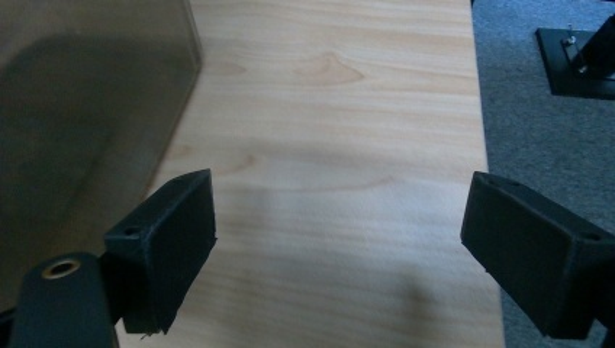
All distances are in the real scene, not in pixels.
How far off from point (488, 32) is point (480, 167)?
121.5 cm

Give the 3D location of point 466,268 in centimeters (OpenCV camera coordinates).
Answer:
(6.2, 3.7, 12.2)

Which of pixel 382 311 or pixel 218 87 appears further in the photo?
pixel 218 87

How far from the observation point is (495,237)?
0.08 m

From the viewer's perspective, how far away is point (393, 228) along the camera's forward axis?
13.1 cm

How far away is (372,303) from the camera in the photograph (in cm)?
11.8

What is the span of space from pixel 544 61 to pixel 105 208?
50.73 inches

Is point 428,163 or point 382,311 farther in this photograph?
point 428,163

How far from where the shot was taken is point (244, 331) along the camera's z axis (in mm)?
115

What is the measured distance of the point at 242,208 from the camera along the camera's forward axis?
0.14m

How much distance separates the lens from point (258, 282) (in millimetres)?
123

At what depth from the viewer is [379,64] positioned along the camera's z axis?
0.18 metres

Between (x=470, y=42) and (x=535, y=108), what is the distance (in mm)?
958

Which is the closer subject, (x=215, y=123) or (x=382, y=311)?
(x=382, y=311)

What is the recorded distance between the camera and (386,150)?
15.0cm

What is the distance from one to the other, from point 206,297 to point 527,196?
0.11 m

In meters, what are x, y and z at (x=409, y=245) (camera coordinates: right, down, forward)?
(0.042, 0.029, 0.128)
